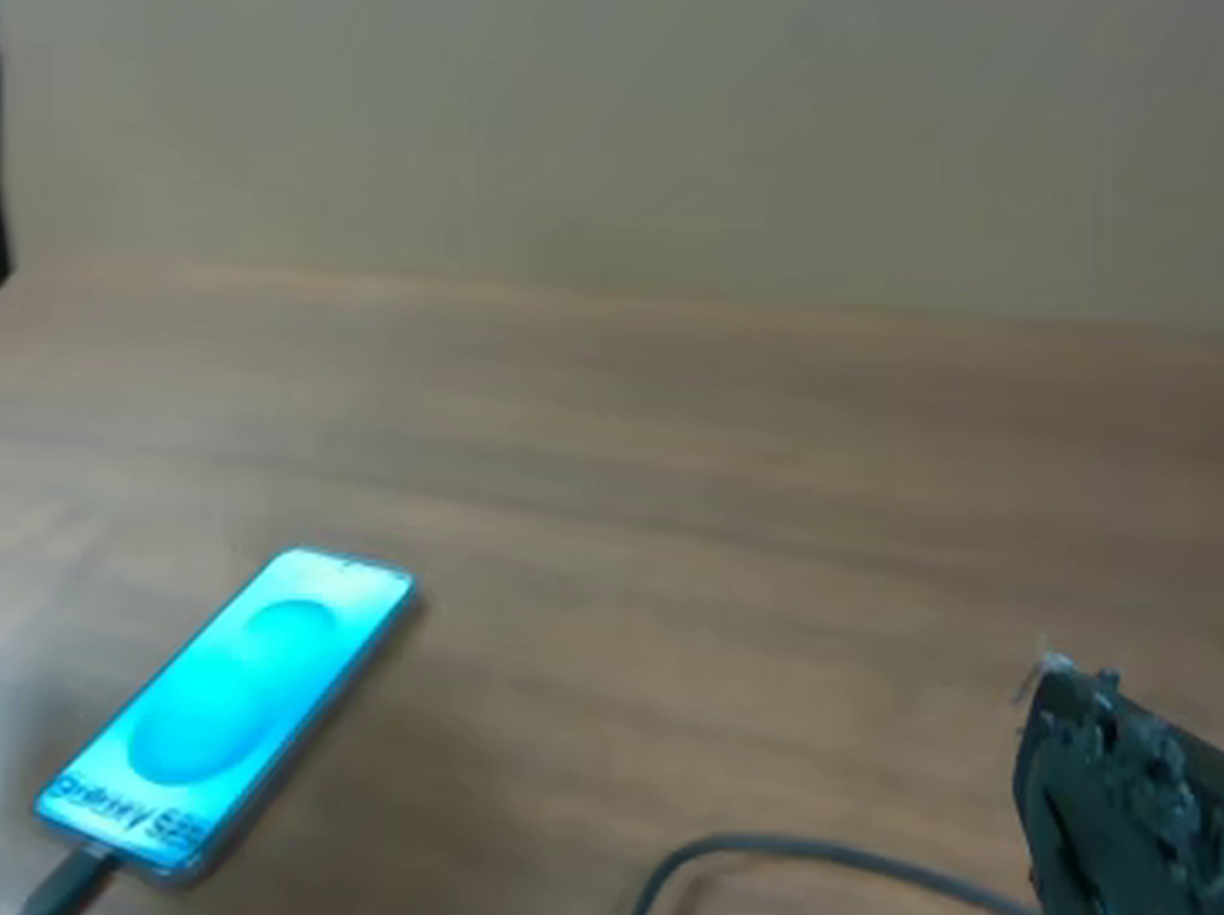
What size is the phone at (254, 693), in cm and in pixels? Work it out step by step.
Actual span ≈ 14.5 cm
Edges: (108, 847), (379, 564)
Span in the image = √((379 - 108)² + (847 - 564)²) = 392 px
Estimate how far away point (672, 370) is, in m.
0.591
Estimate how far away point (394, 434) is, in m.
0.559
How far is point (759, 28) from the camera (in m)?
0.585
